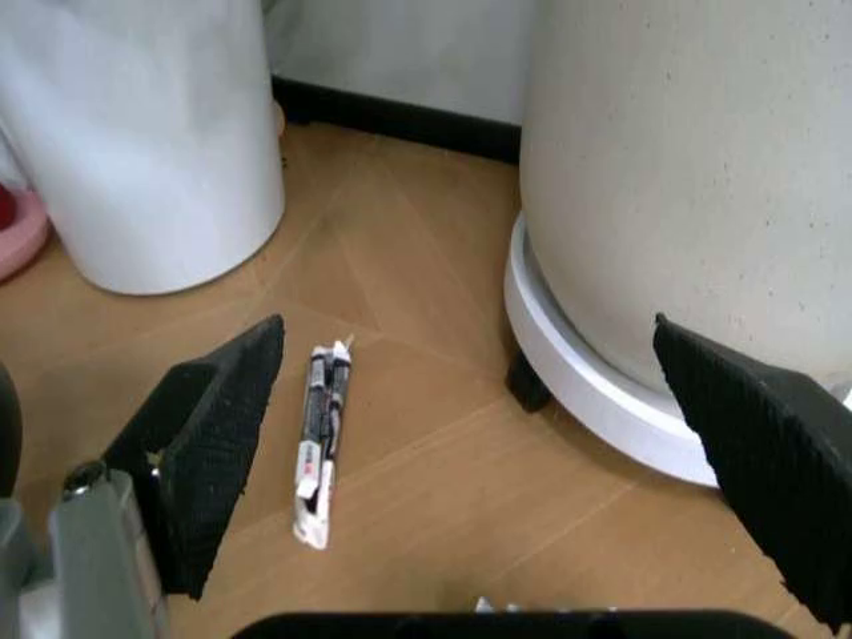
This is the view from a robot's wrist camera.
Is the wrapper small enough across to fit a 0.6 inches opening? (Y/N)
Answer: N
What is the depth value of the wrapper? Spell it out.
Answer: eighteen inches
